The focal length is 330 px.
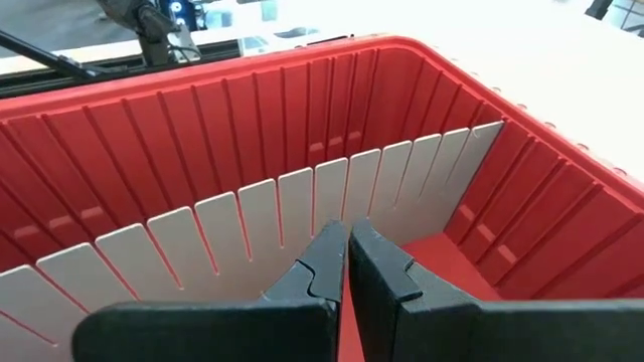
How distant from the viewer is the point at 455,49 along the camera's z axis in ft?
2.501

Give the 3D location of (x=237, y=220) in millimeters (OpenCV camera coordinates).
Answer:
(-64, 32, 259)

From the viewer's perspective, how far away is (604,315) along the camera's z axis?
0.035 meters

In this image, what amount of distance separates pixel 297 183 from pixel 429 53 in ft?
0.802

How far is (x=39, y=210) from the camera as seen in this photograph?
32.1cm

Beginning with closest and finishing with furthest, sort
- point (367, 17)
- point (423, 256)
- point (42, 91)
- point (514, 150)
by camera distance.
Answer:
1. point (514, 150)
2. point (423, 256)
3. point (42, 91)
4. point (367, 17)

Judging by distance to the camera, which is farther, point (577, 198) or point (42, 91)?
point (42, 91)

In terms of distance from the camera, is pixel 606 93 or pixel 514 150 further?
pixel 606 93

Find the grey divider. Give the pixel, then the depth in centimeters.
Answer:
(252, 231), 27.7 centimeters

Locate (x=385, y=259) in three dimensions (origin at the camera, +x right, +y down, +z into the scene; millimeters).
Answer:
(15, 18, 75)

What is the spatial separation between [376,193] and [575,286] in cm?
19.8

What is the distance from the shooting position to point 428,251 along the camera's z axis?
429 mm

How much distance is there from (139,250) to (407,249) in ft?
1.044

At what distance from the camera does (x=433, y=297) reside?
0.195ft

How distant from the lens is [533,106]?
61.7cm

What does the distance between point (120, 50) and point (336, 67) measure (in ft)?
1.974

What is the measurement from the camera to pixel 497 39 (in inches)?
32.04

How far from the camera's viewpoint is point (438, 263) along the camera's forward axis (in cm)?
41.8
